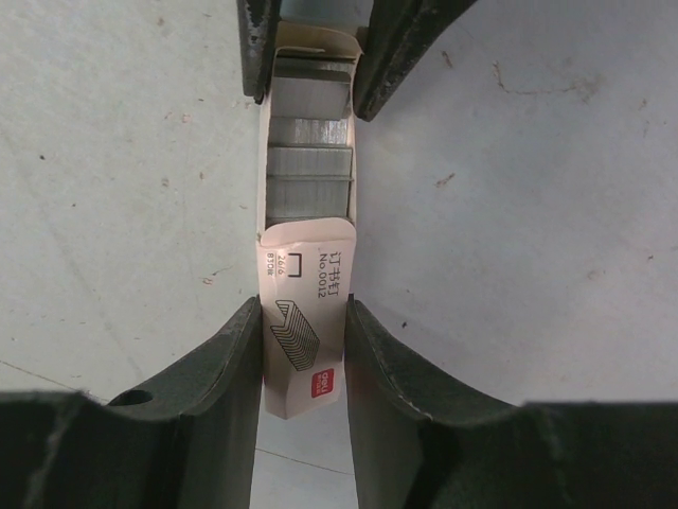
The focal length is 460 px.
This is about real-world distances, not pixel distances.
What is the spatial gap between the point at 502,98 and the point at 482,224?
0.042 m

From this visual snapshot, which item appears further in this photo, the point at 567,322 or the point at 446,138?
the point at 567,322

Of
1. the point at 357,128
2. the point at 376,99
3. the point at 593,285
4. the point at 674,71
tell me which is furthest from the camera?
the point at 593,285

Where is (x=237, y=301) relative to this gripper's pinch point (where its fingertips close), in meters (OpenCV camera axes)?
(-0.022, -0.001, 0.001)

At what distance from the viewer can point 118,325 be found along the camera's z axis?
142 millimetres

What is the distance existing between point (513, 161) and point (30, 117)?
5.85 inches

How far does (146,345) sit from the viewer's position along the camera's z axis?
0.147m

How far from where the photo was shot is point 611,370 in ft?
0.672

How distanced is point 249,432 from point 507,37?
0.136 metres

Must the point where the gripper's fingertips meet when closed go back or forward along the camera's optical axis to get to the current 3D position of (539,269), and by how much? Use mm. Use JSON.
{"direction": "forward", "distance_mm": 28}

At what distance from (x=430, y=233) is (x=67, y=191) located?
0.378 feet

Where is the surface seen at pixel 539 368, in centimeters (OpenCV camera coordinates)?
(8.3, 4.7, 19.4)

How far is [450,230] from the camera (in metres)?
0.162

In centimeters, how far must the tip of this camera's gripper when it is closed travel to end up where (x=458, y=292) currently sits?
6.0

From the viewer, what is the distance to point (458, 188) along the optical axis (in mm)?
157

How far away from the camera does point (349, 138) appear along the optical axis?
13.4 cm

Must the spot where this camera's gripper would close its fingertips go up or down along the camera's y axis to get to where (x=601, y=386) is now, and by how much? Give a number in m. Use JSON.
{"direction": "down", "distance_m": 0.041}

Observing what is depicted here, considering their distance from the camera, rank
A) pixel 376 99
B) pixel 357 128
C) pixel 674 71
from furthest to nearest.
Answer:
pixel 674 71 > pixel 357 128 > pixel 376 99

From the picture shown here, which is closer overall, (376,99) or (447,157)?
(376,99)

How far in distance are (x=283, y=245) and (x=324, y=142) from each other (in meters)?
0.032

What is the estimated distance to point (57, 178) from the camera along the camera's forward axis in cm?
12.4

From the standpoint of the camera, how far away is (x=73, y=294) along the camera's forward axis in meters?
0.135

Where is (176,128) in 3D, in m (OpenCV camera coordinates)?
(-0.047, -0.036, 0.128)

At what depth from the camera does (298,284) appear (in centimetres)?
13.0

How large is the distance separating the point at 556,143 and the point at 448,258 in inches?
2.09

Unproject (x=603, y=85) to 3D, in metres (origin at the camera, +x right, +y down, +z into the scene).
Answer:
(0.088, -0.057, 0.158)

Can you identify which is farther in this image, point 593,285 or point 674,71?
point 593,285
